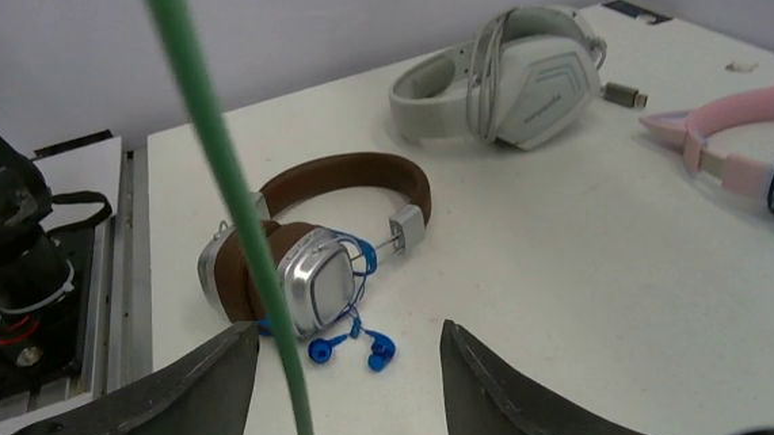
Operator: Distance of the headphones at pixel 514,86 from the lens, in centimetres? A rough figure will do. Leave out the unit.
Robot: 47
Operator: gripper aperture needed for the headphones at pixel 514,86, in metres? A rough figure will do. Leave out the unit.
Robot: 0.12
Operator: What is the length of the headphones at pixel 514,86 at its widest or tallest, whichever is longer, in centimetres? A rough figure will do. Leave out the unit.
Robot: 19
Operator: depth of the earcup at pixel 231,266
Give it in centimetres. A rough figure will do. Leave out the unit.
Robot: 35
